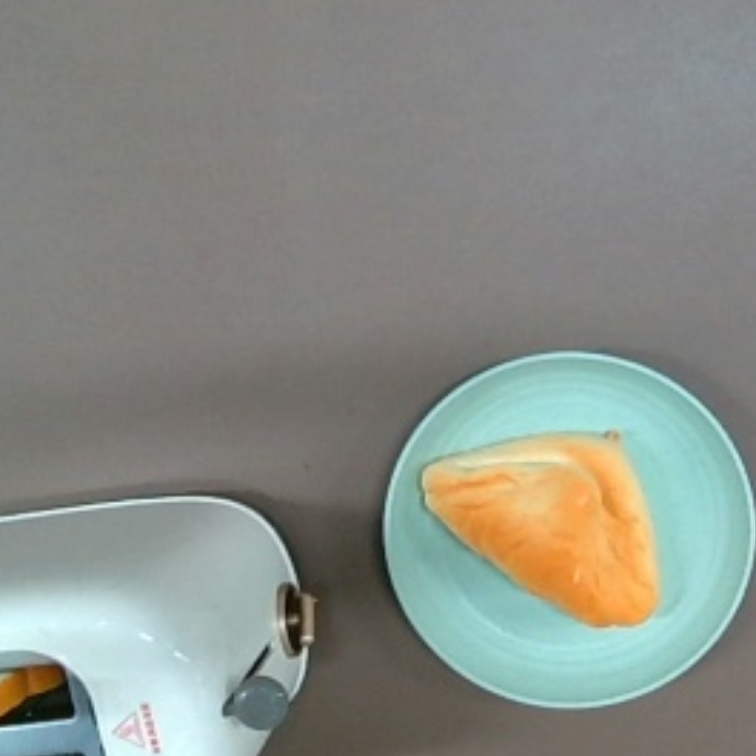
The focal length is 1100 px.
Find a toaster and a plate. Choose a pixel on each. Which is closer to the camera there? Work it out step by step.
Toaster: pixel (169, 606), depth ~ 47.8 cm
Plate: pixel (506, 640), depth ~ 62.1 cm
Comparison: 47.8 < 62.1
Closer: toaster
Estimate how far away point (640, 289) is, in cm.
59.0
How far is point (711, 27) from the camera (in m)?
0.56
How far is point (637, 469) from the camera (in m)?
0.60
